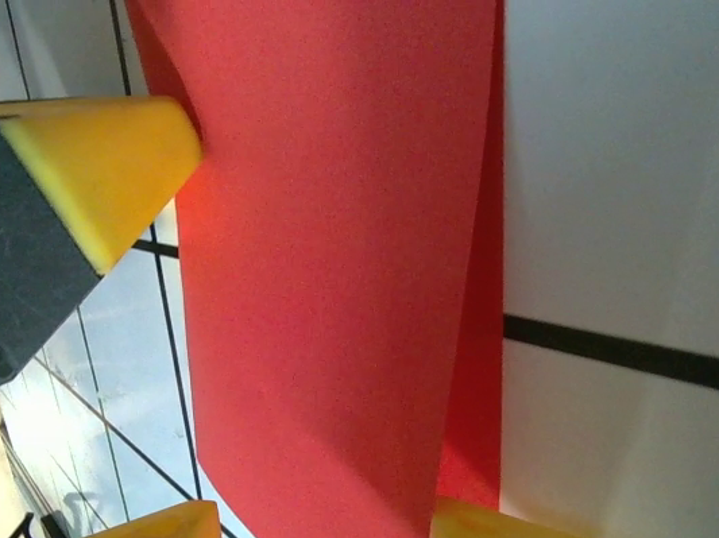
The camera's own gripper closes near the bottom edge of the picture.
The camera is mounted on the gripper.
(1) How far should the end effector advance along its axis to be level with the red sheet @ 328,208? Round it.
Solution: 3 centimetres
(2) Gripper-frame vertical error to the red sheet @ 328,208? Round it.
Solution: 5 centimetres up
